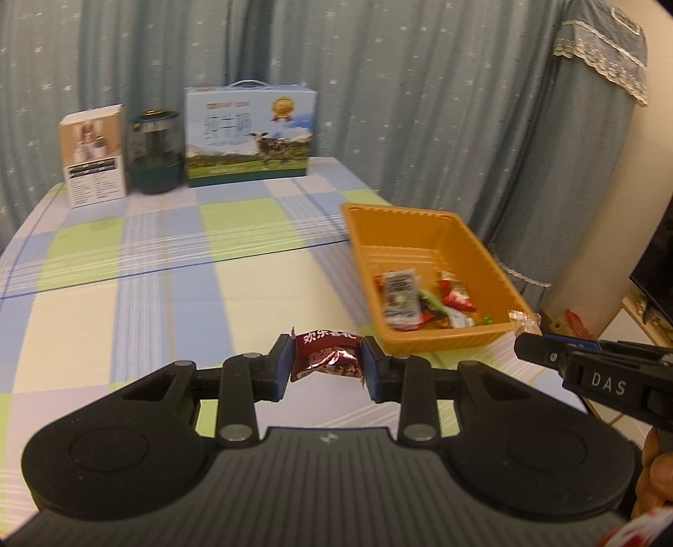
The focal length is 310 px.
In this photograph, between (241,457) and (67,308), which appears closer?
(241,457)

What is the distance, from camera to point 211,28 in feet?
1.727

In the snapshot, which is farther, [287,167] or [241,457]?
[287,167]

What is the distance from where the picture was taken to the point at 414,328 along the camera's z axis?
33.4 centimetres

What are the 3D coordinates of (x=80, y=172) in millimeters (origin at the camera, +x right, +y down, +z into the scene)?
(-494, -186, 459)

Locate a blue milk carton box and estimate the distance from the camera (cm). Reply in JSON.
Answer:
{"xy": [250, 134], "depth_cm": 59.8}

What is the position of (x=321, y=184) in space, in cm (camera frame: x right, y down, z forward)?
(-1.6, -18.2, 68.7)

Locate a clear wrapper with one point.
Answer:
(524, 319)

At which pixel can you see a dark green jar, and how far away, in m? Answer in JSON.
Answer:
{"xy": [156, 153], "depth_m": 0.527}

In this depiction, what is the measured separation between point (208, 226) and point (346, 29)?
0.665 metres

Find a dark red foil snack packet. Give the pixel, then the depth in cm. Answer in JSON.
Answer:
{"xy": [326, 357], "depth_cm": 14.4}

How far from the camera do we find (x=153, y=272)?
1.289ft

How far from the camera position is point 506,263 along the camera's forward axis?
1259mm

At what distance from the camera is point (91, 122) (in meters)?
0.421

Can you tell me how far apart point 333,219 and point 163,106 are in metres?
0.589

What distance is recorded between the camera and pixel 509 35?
2.528 feet

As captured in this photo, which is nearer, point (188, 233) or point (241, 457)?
point (241, 457)

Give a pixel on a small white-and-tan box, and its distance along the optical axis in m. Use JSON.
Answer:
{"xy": [94, 155], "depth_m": 0.459}

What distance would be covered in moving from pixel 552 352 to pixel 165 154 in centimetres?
66.5

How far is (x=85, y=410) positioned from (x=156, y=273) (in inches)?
15.19

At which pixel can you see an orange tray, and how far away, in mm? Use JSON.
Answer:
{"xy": [404, 213], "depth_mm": 501}

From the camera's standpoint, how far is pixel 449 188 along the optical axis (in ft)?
3.906

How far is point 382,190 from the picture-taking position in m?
1.115
